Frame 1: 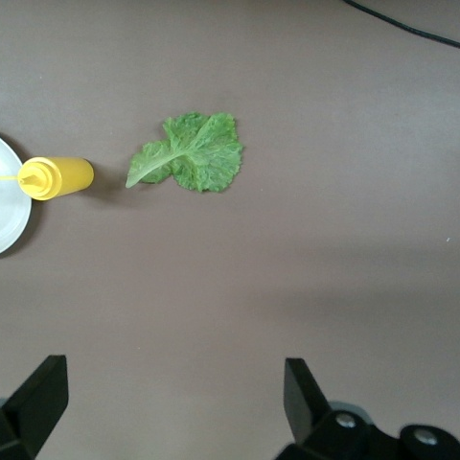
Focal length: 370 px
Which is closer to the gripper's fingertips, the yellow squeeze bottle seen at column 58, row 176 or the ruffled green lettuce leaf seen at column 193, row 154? the yellow squeeze bottle
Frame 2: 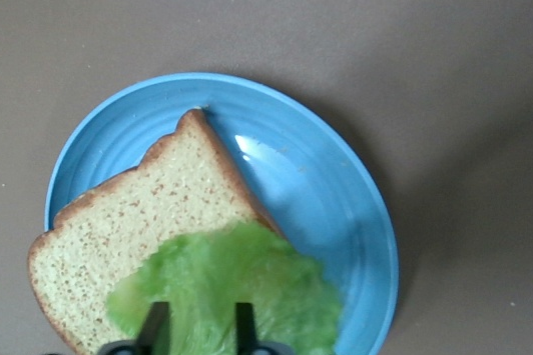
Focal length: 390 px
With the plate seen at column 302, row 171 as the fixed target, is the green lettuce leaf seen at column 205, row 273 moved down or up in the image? up
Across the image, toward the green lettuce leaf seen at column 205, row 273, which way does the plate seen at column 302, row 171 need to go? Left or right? left
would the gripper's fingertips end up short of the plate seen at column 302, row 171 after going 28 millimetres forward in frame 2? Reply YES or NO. YES
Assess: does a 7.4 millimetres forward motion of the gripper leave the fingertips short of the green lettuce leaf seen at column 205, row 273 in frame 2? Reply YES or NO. YES
